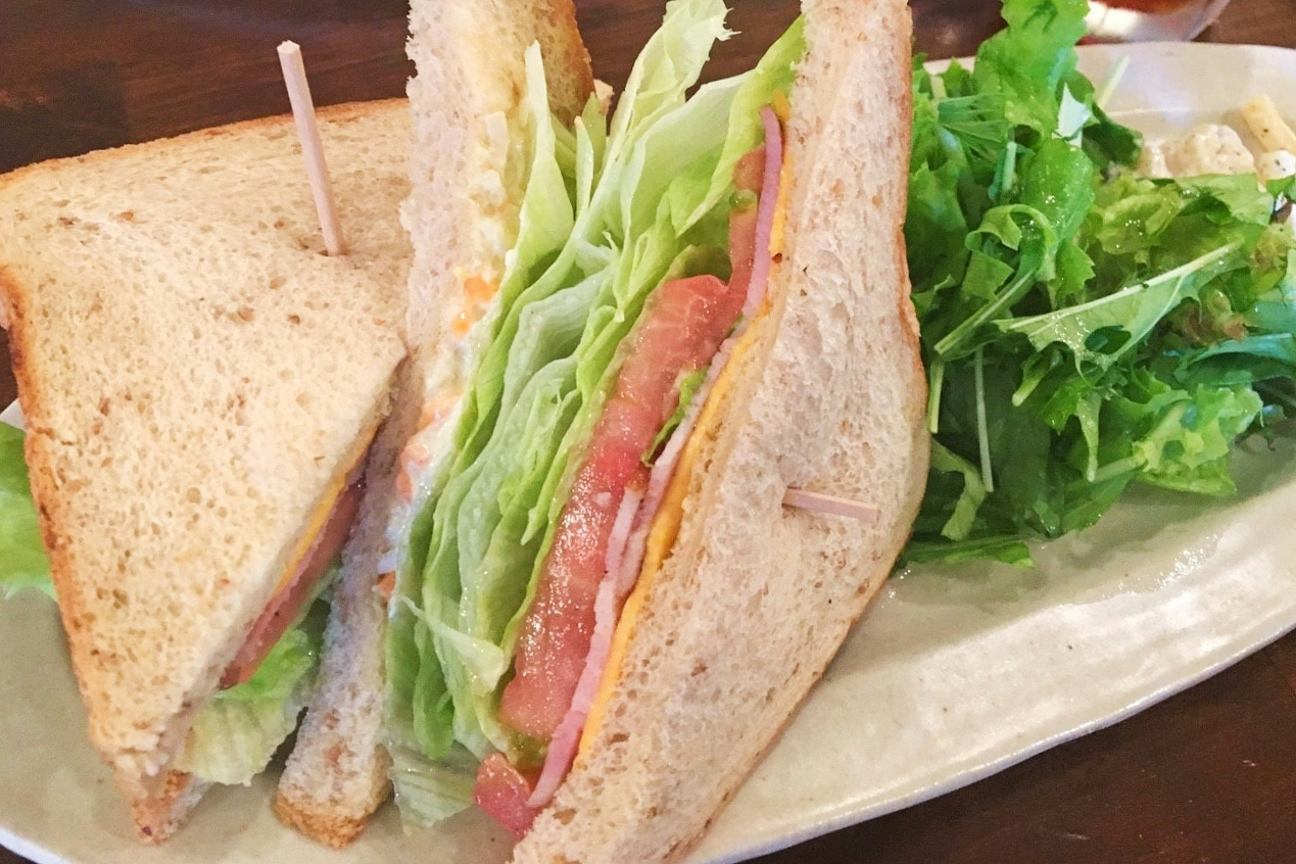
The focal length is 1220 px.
Hey, how wide's the toothpick @ <310, 145> in cm? -> 0.3 centimetres
How much length does the yellow cheese @ <680, 483> have in cm? -> 10.4 centimetres
